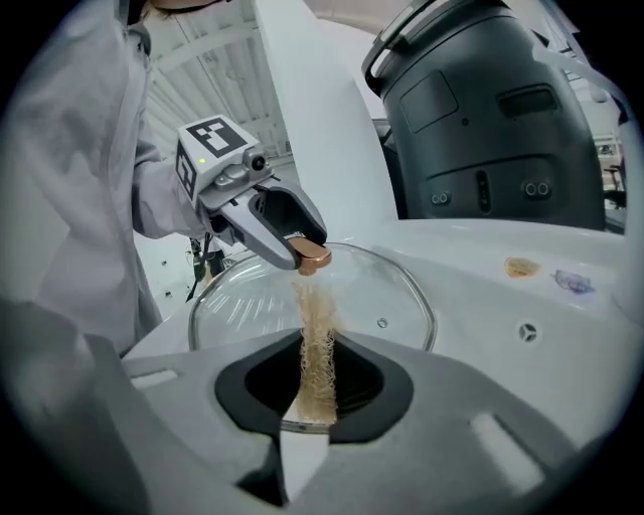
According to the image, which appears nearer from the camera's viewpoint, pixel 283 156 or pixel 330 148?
pixel 330 148

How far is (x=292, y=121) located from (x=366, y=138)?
218mm

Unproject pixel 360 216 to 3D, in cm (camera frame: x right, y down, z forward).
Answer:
(11.7, -10.5, 40.9)

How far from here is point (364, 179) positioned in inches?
15.45

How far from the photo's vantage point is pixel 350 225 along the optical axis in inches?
16.12

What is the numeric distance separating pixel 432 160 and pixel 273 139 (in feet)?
10.627

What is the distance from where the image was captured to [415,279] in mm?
202

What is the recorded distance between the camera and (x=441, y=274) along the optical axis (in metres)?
0.156

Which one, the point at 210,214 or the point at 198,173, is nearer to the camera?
the point at 198,173

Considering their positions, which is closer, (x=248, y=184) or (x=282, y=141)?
(x=248, y=184)

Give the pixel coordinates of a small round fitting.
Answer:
(529, 330)

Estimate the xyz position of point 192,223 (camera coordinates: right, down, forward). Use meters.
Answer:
(-0.180, -0.043, 0.178)

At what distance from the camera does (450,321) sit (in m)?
0.138

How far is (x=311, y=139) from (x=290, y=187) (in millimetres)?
278

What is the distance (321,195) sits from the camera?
384mm

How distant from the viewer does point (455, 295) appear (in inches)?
5.30

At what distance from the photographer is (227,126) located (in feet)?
0.421

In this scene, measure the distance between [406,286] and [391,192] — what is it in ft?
1.020
